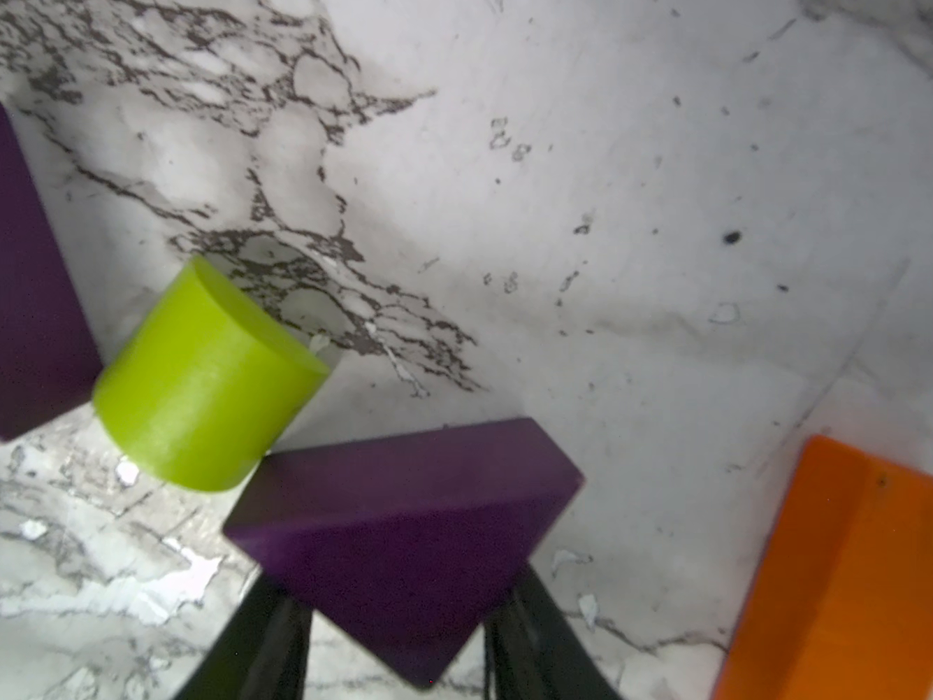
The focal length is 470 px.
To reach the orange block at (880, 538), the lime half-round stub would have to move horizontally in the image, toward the right.
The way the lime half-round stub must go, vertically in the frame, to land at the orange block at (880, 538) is down.
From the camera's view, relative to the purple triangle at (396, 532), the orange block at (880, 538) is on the right.
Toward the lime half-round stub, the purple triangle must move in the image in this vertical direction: up.
